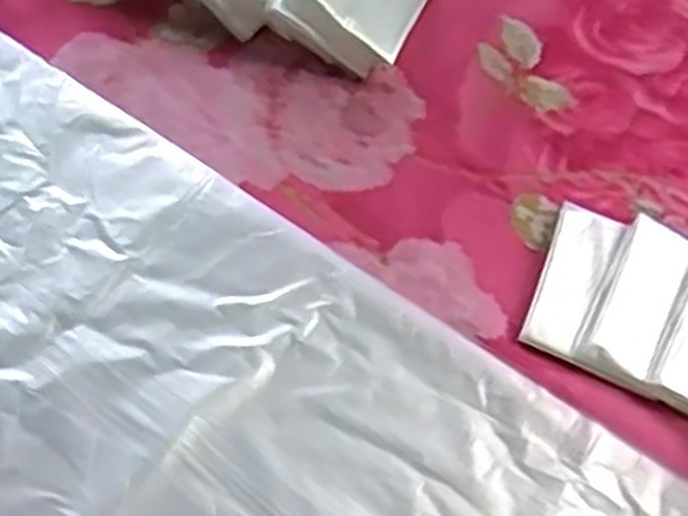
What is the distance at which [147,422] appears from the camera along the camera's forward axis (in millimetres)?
388

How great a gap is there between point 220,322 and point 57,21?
20.5 cm

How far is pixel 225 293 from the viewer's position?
427 millimetres

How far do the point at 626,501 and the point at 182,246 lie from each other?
0.217 m

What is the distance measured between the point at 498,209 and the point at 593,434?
0.393 feet

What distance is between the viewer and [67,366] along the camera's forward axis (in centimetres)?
39.3

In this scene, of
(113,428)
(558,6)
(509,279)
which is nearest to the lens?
(113,428)

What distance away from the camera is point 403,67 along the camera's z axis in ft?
1.695

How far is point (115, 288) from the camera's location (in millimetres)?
415

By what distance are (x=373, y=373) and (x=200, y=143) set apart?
0.487 feet

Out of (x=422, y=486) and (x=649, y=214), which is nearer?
(x=422, y=486)

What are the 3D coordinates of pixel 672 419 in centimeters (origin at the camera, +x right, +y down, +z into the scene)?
(13.6, 7.0, 44.0)

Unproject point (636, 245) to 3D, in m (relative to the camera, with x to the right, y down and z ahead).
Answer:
(0.132, -0.005, 0.478)

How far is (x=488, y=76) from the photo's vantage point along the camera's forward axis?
1.735ft

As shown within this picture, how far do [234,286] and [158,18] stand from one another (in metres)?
0.175

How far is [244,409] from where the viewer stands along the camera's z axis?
0.396m

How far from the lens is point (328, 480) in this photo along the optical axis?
15.29 inches

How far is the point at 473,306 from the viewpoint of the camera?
1.483 ft

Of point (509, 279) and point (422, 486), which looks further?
point (509, 279)

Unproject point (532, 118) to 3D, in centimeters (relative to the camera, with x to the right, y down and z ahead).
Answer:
(9.3, -7.2, 52.0)

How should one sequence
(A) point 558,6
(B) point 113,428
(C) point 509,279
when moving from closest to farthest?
(B) point 113,428 < (C) point 509,279 < (A) point 558,6

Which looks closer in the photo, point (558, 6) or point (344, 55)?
point (344, 55)

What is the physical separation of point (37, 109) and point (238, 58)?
0.113m
